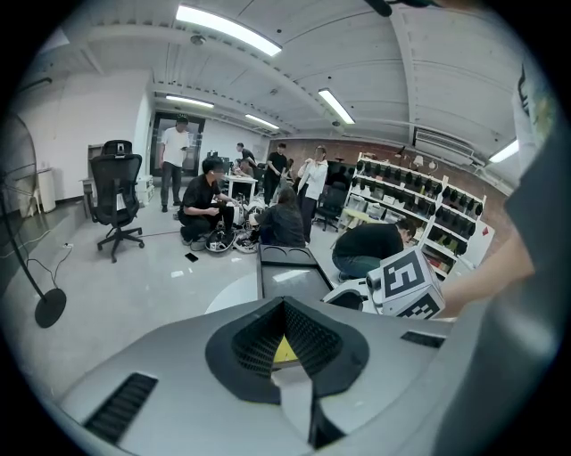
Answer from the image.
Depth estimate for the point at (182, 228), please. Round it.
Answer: 145 centimeters
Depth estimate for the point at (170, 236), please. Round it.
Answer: 154 centimeters
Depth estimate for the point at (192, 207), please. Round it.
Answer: 131 centimeters
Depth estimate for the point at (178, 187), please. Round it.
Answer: 236 centimeters
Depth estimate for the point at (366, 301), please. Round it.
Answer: 18 centimeters
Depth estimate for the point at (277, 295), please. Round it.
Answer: 31 centimeters
